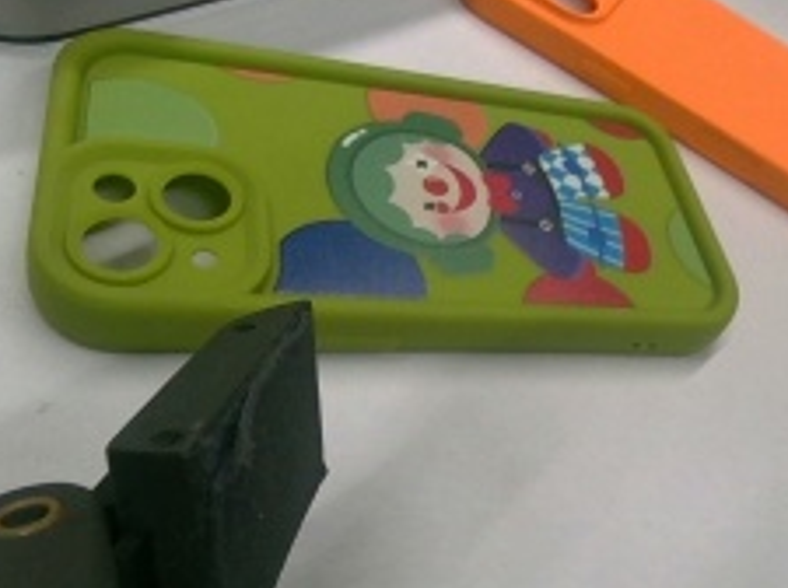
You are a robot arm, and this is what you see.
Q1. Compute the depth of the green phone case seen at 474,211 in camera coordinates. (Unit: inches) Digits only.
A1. 6.8

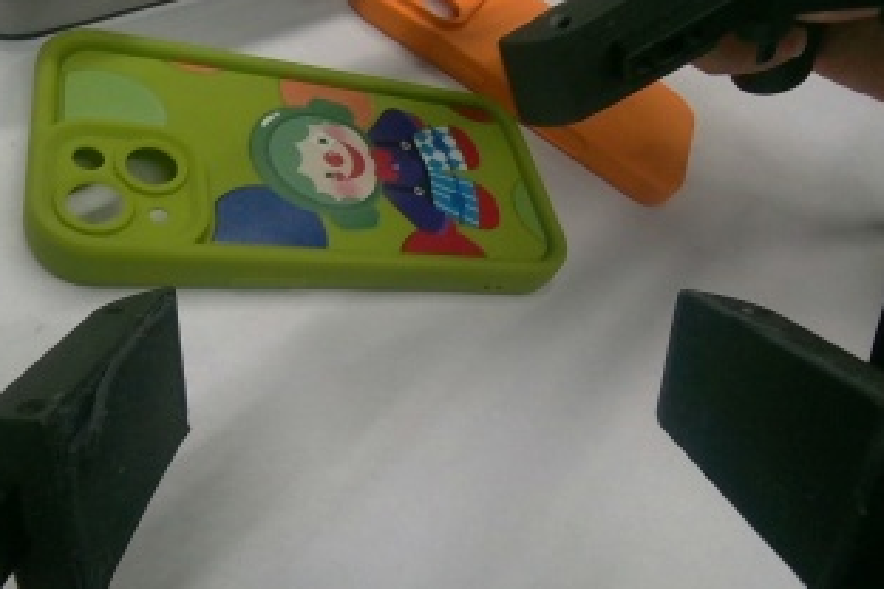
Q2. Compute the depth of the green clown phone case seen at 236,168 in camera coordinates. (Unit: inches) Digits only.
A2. 6.5

